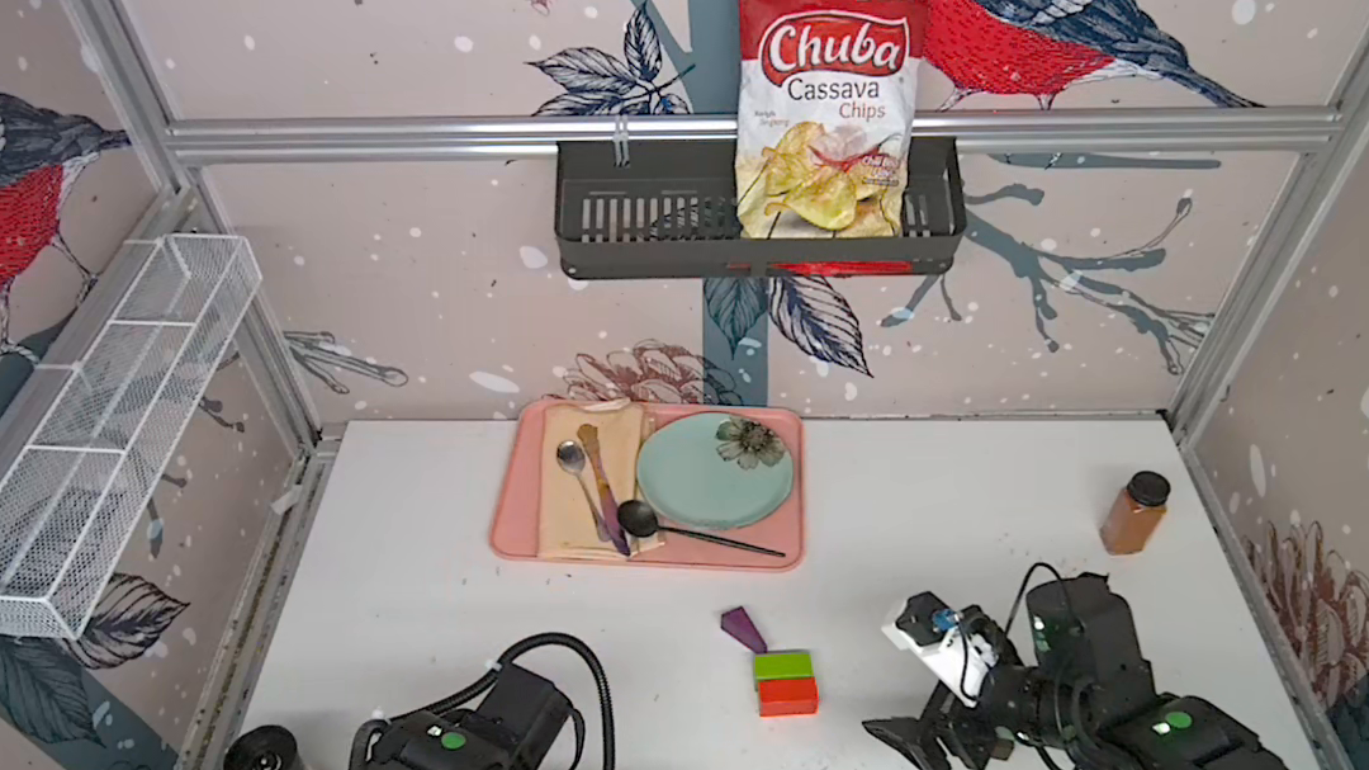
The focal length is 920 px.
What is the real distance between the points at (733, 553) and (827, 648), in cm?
16.2
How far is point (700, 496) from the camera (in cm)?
112.1
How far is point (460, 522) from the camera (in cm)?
113.3
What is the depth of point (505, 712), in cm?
67.4
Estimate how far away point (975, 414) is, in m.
1.273
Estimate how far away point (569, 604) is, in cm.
107.3
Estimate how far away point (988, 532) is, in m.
1.108
